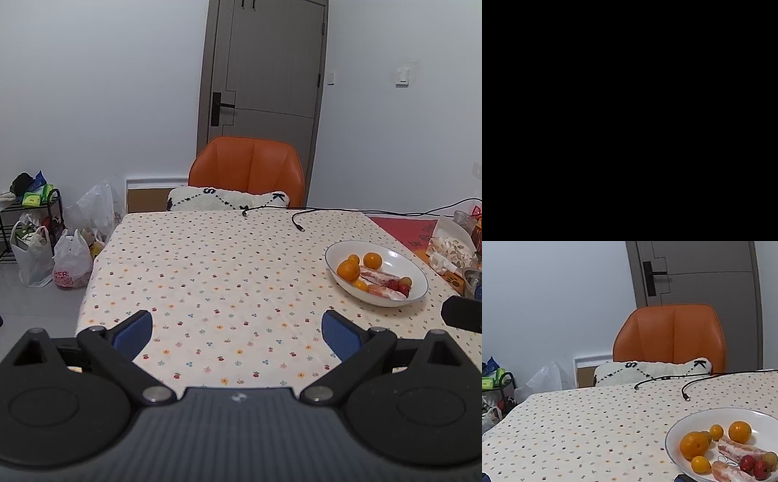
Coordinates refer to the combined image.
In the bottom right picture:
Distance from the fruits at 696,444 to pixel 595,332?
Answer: about 1664 mm
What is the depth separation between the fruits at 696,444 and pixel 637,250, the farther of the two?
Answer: about 1421 mm
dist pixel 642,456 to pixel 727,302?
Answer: about 1685 mm
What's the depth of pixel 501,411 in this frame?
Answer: about 1889 mm
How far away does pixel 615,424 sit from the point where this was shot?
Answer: about 562 mm
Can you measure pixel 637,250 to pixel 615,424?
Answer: about 1528 mm
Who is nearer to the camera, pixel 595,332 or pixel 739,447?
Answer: pixel 739,447
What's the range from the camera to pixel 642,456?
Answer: about 442 mm
